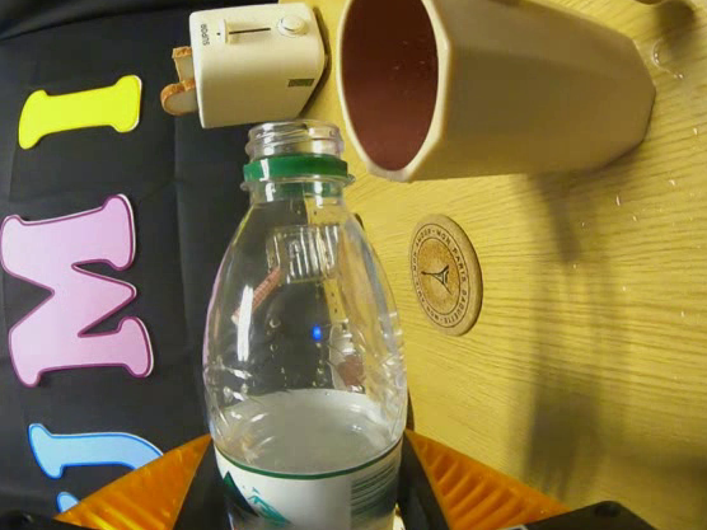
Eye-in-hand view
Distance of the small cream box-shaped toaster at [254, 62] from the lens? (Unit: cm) Around 40.2 centimetres
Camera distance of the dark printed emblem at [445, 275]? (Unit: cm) Around 29.8 centimetres
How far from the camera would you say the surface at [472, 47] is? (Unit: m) Around 0.085 metres
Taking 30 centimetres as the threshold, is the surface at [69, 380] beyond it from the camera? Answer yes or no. Yes
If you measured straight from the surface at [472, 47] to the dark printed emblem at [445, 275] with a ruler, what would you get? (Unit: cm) Around 22.7 centimetres
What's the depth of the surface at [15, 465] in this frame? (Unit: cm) Around 51.3 centimetres
